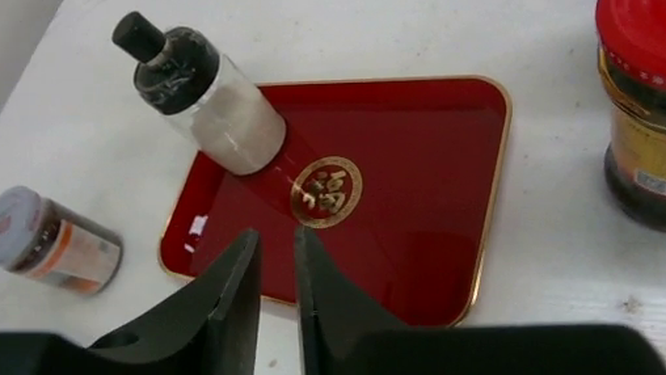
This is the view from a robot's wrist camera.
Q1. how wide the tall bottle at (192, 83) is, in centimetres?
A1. About 5.9 cm.

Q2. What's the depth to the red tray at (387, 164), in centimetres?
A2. Maybe 34.9 cm.

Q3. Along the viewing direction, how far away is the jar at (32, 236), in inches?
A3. About 14.6 in.

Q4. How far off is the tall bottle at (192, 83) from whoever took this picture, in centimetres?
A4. 32.7 cm.

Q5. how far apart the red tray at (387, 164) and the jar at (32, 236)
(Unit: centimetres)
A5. approx 25.9 cm

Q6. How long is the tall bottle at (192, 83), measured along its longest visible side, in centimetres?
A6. I'd guess 14.4 cm.

